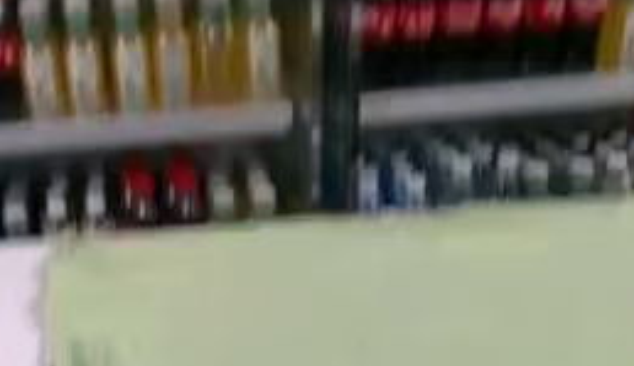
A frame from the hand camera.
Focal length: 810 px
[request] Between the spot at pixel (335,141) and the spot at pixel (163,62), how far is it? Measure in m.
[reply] 0.311 m
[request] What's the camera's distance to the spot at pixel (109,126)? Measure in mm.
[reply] 1326 mm
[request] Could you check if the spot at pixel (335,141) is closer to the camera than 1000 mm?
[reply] No
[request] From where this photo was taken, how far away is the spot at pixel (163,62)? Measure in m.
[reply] 1.355 m
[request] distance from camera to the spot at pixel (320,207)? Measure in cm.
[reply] 138.0 cm
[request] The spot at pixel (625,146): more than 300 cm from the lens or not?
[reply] No
